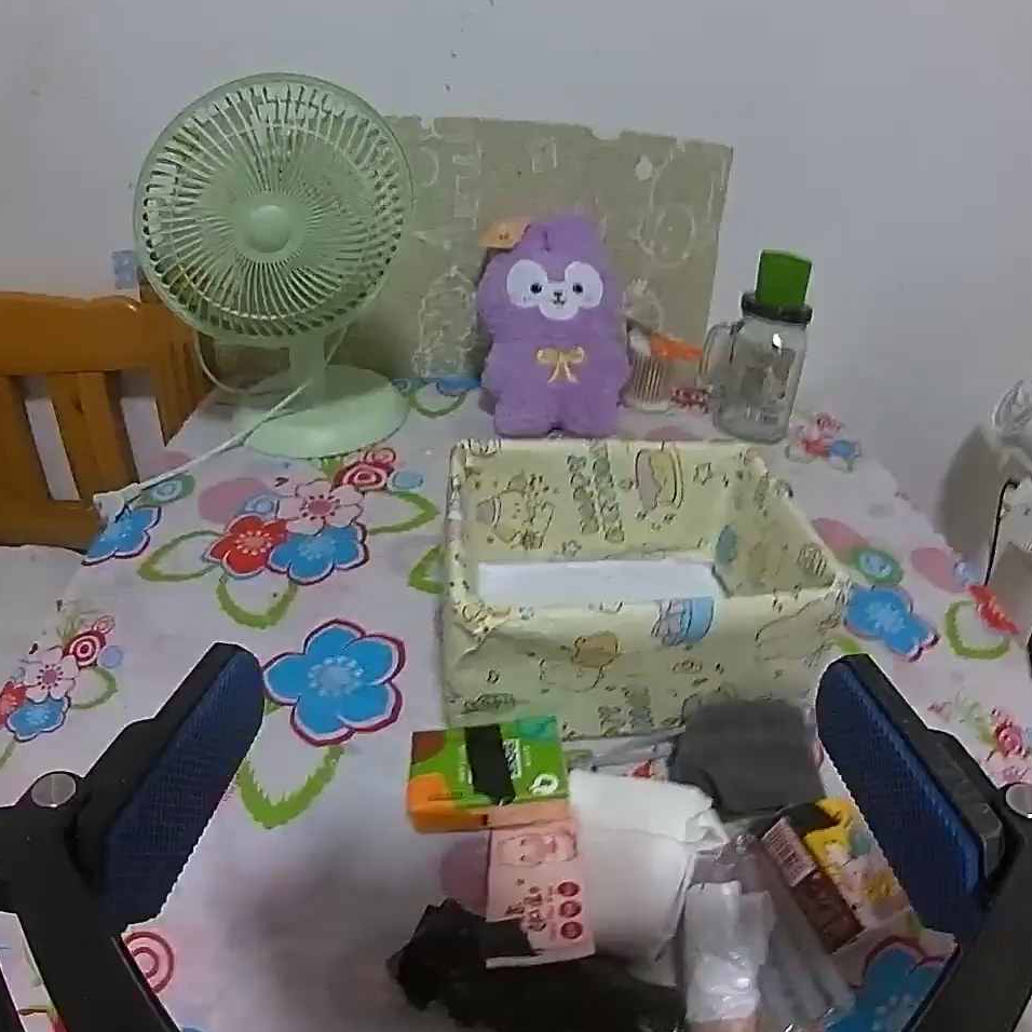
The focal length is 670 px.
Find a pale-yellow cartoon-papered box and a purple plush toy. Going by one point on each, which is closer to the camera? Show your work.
Pale-yellow cartoon-papered box: at (611, 666), depth: about 29.0 cm
Purple plush toy: at (557, 364), depth: about 59.9 cm
Comparison: 29.0 < 59.9
Answer: pale-yellow cartoon-papered box
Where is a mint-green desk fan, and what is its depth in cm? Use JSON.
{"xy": [274, 193], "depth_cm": 41.3}
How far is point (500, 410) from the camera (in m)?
0.620
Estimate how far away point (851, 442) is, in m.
0.669
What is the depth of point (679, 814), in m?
0.261
